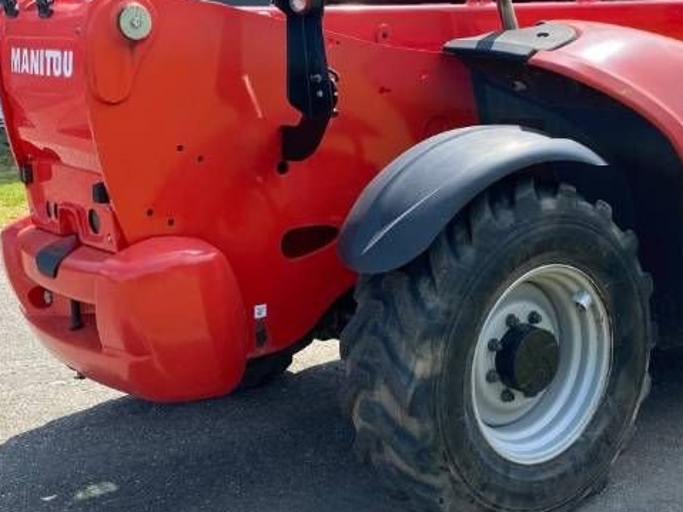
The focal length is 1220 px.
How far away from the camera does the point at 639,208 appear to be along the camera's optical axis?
13.2 ft

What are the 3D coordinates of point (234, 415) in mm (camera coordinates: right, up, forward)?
(-407, -615, 4813)

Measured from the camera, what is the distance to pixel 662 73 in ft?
12.3

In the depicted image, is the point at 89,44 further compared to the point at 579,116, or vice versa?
the point at 579,116

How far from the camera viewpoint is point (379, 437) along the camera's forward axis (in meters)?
3.32

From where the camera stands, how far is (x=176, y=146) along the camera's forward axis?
3.49 m

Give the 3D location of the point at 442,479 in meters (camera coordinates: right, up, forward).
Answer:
(0.28, -0.61, 3.34)

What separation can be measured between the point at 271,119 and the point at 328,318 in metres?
0.74

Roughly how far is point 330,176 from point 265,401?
143 centimetres

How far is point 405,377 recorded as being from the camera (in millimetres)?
3263

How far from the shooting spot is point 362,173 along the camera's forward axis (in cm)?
389

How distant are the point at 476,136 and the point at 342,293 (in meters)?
0.73

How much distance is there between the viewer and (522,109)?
4.02 meters

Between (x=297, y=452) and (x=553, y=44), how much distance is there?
170cm

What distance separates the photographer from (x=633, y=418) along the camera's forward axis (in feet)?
12.4

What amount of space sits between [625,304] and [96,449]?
6.66 ft

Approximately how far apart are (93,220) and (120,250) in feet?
0.59

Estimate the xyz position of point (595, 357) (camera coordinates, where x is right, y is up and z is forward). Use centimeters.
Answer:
(78, -31, 373)

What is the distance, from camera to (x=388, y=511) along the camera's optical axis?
12.5 ft

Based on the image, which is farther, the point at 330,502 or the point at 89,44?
the point at 330,502
